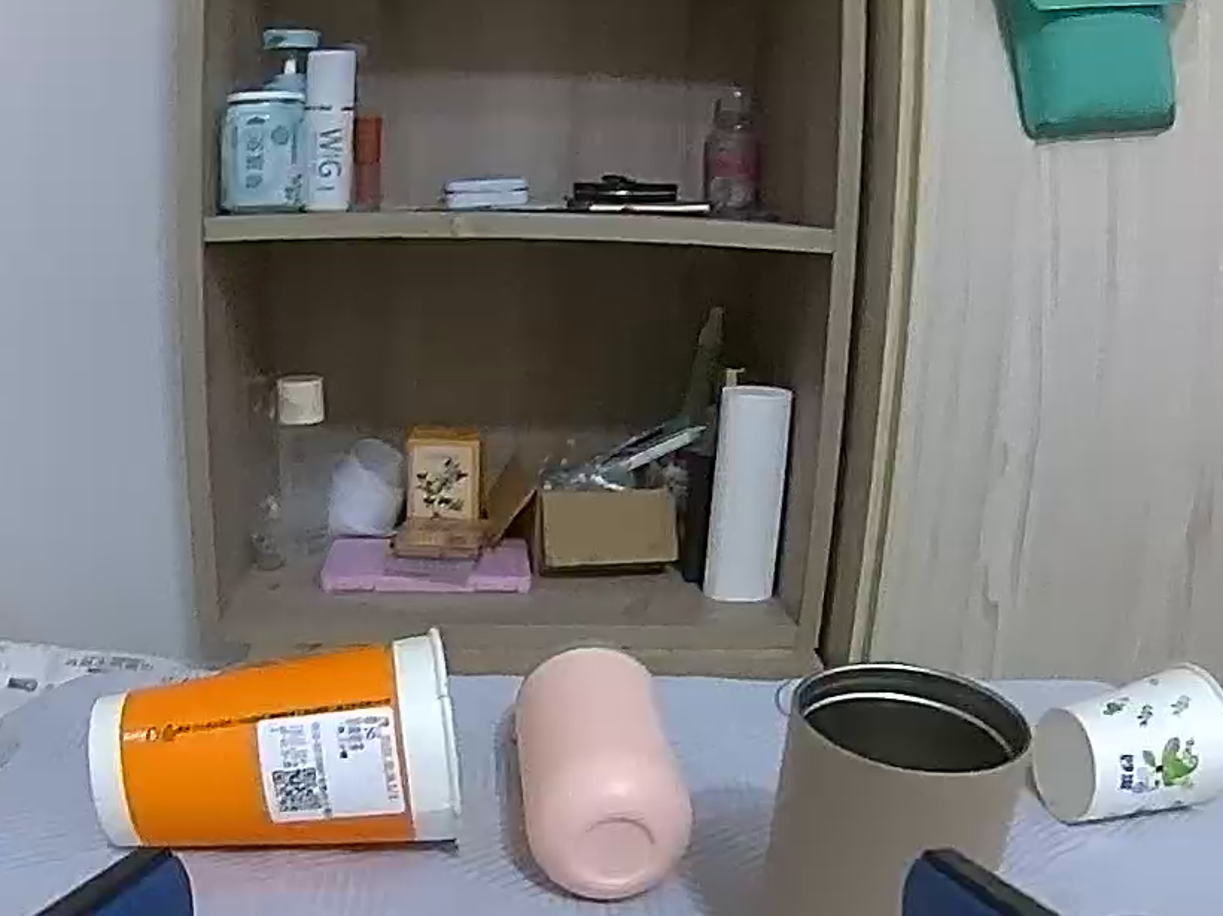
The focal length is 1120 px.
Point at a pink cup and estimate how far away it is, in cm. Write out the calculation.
Location: (608, 819)
Opposite edges: (522, 789), (673, 758)
Span in the image = √((673 − 522)² + (789 − 758)²) = 154 px
True span ≈ 5.6 cm
Distance = focal length × true span / span in the image = 1120 × 5.6 / 154 = 40.7 cm
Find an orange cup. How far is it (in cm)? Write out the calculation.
Location: (310, 751)
Opposite edges: (262, 664), (281, 845)
Span in the image = √((281 − 262)² + (845 − 664)²) = 182 px
True span ≈ 6.8 cm
Distance = focal length × true span / span in the image = 1120 × 6.8 / 182 = 41.8 cm
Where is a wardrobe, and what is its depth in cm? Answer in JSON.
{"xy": [1137, 362], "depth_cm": 74.9}
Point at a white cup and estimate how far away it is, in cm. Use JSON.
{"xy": [1162, 738], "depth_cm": 43.5}
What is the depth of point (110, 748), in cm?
39.0
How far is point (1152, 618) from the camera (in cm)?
82.7
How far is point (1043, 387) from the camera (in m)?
0.755
